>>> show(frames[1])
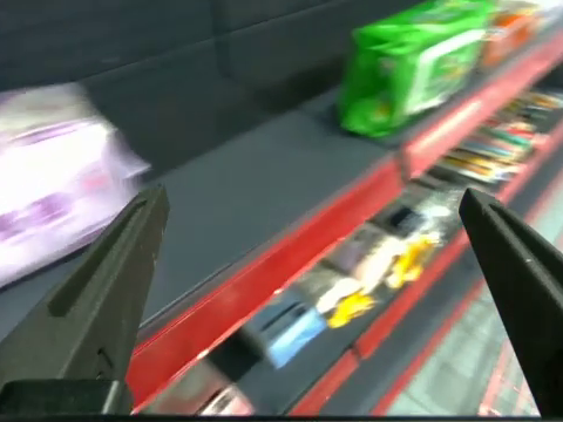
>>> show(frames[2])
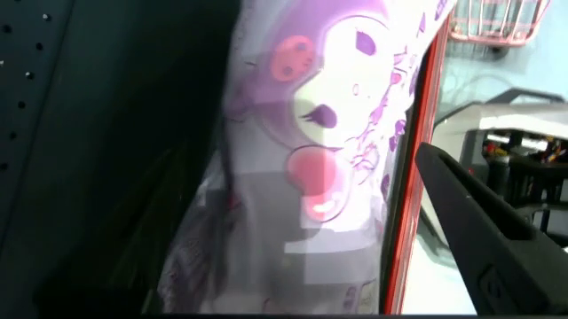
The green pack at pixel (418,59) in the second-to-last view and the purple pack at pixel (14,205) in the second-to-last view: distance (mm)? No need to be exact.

367 millimetres

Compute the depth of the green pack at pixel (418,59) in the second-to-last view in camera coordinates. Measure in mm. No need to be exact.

376 millimetres

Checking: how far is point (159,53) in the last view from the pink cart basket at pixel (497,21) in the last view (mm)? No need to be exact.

1144 millimetres

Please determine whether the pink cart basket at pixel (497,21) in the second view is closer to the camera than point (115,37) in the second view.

no

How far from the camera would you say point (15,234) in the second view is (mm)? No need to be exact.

236 millimetres

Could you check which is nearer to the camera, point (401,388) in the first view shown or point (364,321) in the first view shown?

point (364,321) in the first view shown

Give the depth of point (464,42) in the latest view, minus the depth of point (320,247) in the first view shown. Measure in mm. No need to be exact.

674 millimetres

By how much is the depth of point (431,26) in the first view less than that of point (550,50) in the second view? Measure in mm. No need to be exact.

562 millimetres

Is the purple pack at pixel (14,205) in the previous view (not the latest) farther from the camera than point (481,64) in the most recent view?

no

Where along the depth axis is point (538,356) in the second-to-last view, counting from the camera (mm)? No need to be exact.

91 millimetres

